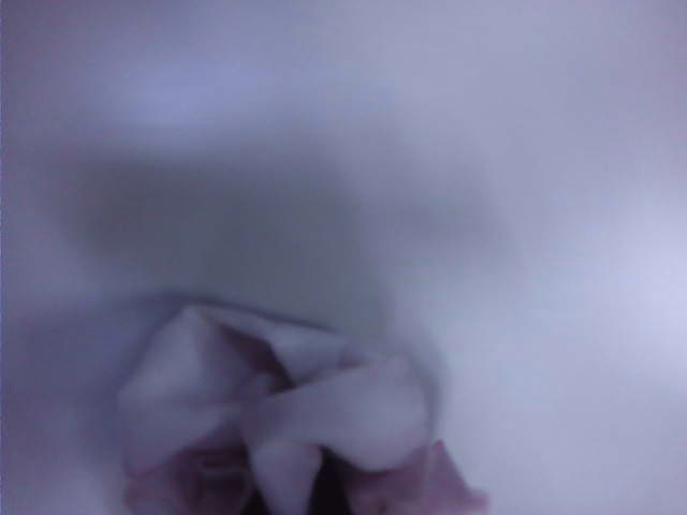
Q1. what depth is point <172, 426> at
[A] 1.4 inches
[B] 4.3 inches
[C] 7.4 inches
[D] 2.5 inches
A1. B

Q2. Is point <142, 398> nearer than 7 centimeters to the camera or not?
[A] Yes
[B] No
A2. B

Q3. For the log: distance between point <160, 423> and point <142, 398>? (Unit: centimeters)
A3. 0.7 centimeters

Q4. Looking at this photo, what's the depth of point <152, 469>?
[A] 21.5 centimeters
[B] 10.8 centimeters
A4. B

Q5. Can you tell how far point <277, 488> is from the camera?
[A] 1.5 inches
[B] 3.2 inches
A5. B

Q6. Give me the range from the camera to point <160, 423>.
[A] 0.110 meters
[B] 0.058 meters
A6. A

